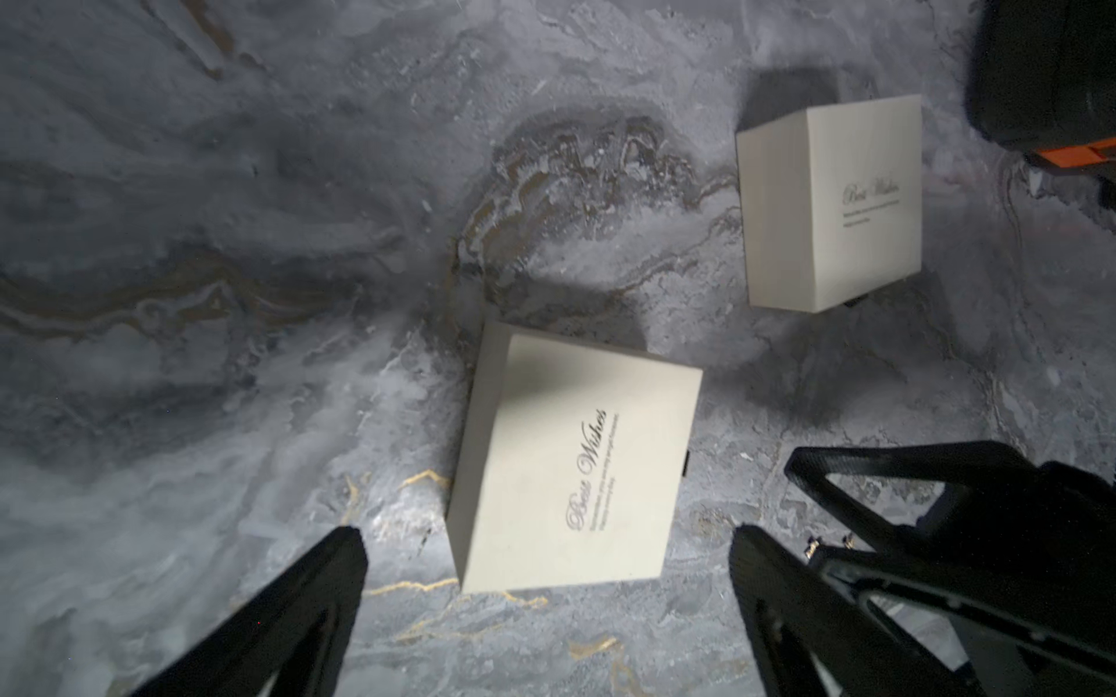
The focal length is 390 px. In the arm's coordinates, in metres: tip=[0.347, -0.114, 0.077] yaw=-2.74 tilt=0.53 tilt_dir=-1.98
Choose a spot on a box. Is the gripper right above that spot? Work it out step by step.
Box: pixel (579, 419)
Going straight down, the gripper lands at: (511, 486)
Offset right in the image ≈ 0.024 m
Offset up in the image ≈ 0.017 m
Image right, in the arm's axes = (cos(yaw), sin(yaw)) = (cos(-2.74), sin(-2.74)) = (-0.920, -0.391)
Image up, in the arm's axes = (-sin(yaw), cos(yaw)) = (0.391, -0.920)
Move = offset right × image right + offset up × image up = 0.024 × (-0.920, -0.391) + 0.017 × (0.391, -0.920) = (-0.015, -0.025) m
Target = tip + move = (0.347, -0.114) + (-0.015, -0.025) = (0.332, -0.139) m
Length of the move = √((-0.015)² + (-0.025)²) = 0.029 m
Lined up (within 0.02 m)? 0.029 ≥ 0.02, so no
